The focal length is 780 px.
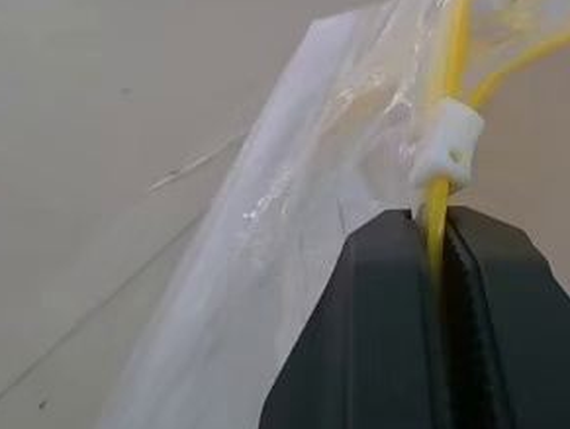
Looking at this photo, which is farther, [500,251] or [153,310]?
[153,310]

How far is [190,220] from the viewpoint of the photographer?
0.244m

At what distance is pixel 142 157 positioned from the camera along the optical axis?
0.275m

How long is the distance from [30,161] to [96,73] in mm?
52

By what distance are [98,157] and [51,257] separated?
0.149 ft

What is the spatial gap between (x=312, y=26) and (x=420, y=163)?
21.3 cm

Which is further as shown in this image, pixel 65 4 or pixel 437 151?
pixel 65 4

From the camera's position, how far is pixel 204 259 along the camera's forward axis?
229 mm

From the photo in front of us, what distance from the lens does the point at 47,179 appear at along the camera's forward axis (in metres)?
0.284

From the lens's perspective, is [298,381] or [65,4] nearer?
[298,381]

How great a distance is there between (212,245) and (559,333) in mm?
169

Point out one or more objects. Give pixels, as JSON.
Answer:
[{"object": "clear plastic bag", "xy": [316, 286]}]

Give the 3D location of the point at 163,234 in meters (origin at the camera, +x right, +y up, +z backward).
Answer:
(-0.037, -0.006, -0.244)

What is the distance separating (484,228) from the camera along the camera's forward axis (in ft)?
0.276

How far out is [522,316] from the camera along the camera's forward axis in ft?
0.229

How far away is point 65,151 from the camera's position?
11.53 inches

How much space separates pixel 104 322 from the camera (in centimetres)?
22.7

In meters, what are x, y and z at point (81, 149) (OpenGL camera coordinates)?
(-0.074, 0.024, -0.291)
